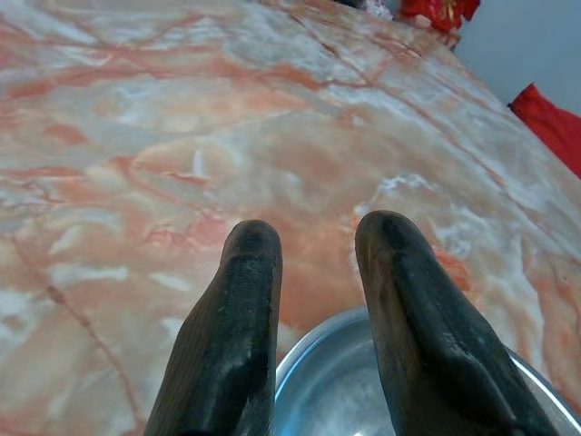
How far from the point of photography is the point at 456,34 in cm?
131.7

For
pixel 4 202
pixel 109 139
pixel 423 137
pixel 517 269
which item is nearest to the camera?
pixel 4 202

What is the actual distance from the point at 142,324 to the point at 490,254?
291mm

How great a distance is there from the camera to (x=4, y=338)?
16.6cm

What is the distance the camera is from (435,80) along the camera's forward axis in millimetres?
601

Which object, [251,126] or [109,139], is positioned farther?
[251,126]

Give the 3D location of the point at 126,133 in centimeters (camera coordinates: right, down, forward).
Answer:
(-12.8, -6.5, 27.8)

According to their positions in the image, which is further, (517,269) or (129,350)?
(517,269)

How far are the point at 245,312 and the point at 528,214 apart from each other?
434mm

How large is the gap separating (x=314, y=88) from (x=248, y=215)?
23.3cm

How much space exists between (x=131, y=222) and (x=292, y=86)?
262 mm

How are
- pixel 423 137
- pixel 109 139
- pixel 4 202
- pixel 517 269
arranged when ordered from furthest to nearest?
pixel 423 137, pixel 517 269, pixel 109 139, pixel 4 202

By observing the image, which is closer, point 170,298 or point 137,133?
point 170,298

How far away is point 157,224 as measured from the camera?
23.3 cm

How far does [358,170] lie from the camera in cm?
34.5

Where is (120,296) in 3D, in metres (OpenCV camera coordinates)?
(-0.093, 0.041, 0.195)

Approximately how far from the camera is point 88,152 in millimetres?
254

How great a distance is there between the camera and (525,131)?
0.59m

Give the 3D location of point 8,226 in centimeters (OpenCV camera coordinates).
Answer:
(-15.7, 0.4, 20.1)

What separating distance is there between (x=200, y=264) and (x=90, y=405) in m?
0.09

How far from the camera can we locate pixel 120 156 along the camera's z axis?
0.26m

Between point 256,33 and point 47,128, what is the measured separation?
320 mm

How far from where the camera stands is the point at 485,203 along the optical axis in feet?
1.27
